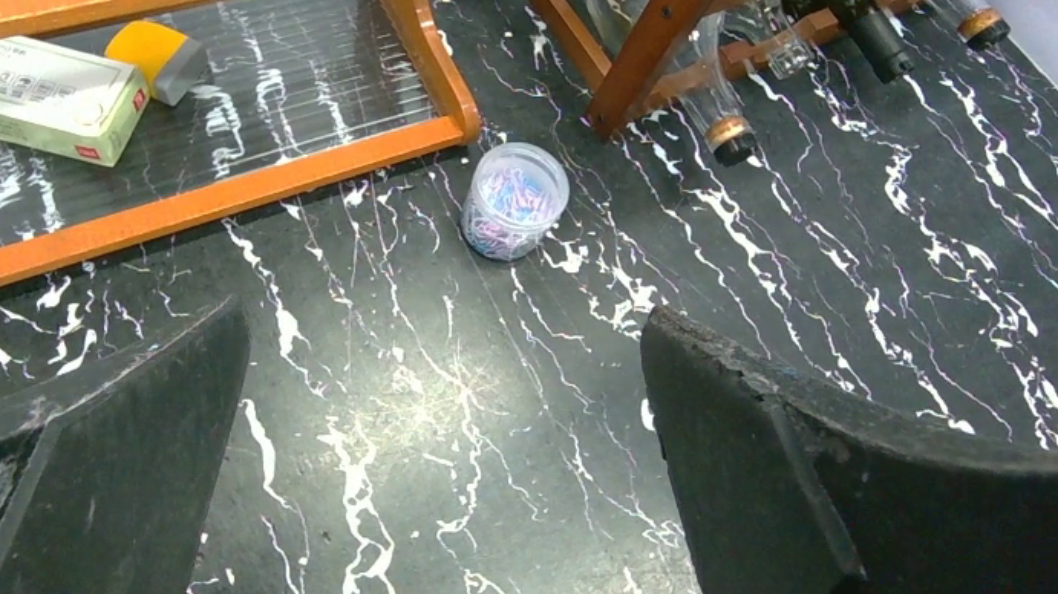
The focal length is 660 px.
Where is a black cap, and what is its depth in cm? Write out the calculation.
Location: (875, 34)
Opposite edges: (862, 16), (901, 74)
Size in the image = sqrt((901 - 862)**2 + (74 - 16)**2) = 70 px
Real size ~ 5.8 cm
Depth = focal length * real size / size in the image = 660 * 5.8 / 70 = 54.7 cm
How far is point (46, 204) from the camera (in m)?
0.41
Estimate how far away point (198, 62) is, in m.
0.44
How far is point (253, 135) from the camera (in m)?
0.45
